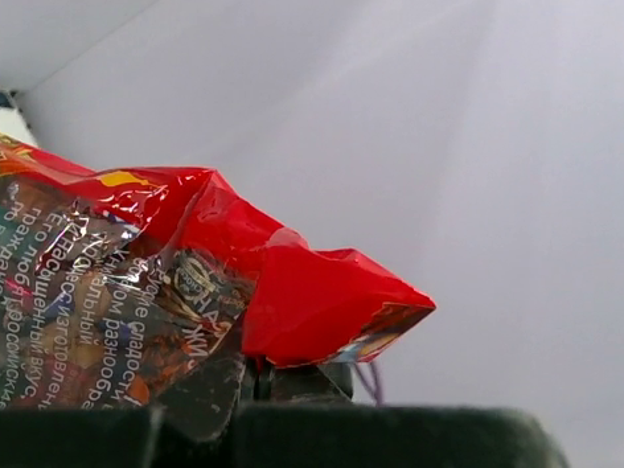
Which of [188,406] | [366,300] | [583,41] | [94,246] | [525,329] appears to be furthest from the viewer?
[525,329]

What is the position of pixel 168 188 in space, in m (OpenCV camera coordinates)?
(-0.046, -0.014, 0.164)

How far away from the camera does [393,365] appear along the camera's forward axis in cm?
83.3

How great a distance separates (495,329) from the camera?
2.644ft

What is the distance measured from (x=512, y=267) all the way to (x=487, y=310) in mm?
74

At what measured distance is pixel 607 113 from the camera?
744mm

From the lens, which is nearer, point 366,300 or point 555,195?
point 366,300

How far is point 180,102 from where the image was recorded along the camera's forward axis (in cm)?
85.6

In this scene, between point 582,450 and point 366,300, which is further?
point 582,450

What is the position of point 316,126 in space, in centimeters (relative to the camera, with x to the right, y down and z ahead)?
(0.6, -16.7, 82.3)

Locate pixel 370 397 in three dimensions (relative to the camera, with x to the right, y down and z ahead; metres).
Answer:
(0.096, 0.268, 0.843)

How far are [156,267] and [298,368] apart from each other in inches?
2.94

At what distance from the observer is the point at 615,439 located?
31.50 inches

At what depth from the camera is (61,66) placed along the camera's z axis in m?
0.871

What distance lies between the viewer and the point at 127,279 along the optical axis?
0.154m

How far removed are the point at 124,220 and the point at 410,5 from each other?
724mm

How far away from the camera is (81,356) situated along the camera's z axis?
146 millimetres

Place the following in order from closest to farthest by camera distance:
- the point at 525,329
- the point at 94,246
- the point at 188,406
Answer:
1. the point at 188,406
2. the point at 94,246
3. the point at 525,329

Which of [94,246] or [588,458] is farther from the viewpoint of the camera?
[588,458]

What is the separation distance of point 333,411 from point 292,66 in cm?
83.1

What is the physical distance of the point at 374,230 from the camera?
818 mm

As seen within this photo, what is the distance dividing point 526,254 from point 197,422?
0.789m

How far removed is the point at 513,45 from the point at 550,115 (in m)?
0.112
